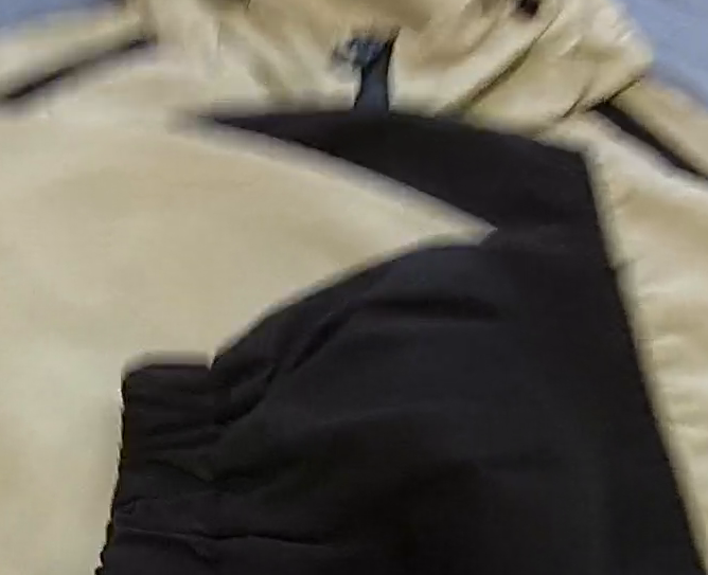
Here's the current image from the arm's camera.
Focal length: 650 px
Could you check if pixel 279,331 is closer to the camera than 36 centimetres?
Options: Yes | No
Yes
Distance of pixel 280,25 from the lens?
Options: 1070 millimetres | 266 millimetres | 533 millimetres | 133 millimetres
266 millimetres
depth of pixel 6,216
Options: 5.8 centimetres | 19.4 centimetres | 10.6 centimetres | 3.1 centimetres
19.4 centimetres
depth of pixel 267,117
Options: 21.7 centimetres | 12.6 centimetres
21.7 centimetres
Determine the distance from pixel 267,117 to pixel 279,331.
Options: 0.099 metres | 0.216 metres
0.099 metres
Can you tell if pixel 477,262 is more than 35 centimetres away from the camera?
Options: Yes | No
No
